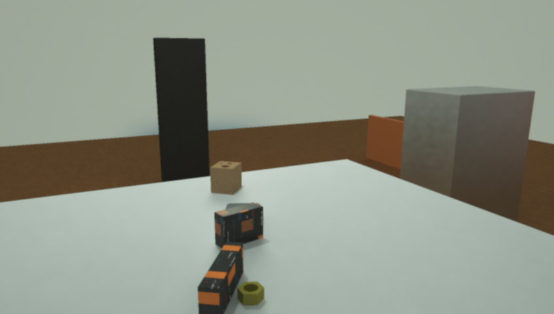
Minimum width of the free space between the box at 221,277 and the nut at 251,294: 9 millimetres
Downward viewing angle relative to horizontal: 13°
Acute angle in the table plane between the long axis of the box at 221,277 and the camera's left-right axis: 81°
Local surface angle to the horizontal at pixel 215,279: 0°
